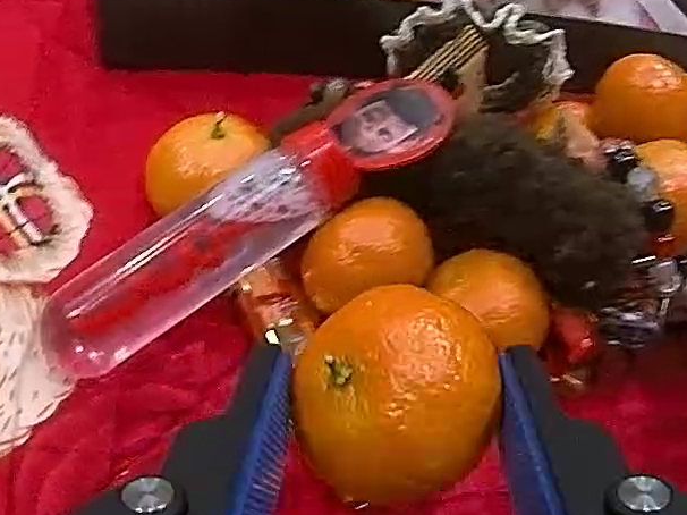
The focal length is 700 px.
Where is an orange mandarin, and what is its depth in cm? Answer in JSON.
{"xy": [395, 393], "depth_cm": 10.4}
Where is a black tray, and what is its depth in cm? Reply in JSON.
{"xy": [238, 28], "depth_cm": 25.8}
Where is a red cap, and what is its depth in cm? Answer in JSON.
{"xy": [327, 165], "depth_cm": 18.0}
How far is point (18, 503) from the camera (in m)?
0.13
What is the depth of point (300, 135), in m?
0.18
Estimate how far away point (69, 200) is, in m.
0.20
